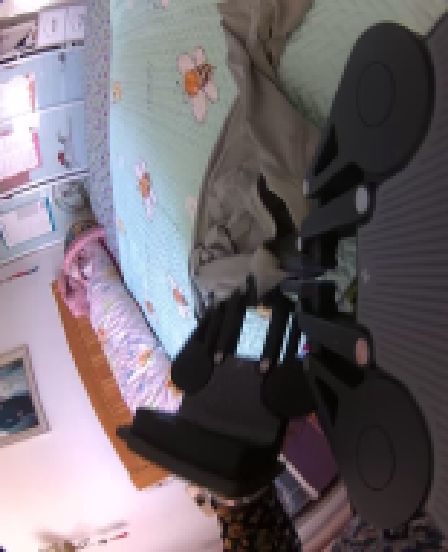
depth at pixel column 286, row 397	0.155 m
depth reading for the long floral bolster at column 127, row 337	1.138 m
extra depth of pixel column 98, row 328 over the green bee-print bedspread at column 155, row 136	0.728 m
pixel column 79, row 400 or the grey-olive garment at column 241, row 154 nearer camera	the grey-olive garment at column 241, row 154
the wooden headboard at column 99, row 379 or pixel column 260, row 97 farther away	the wooden headboard at column 99, row 379
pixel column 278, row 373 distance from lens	0.168 m
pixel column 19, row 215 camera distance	1.945 m
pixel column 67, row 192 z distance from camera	2.179 m
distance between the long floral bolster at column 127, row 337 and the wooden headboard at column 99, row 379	0.580 m
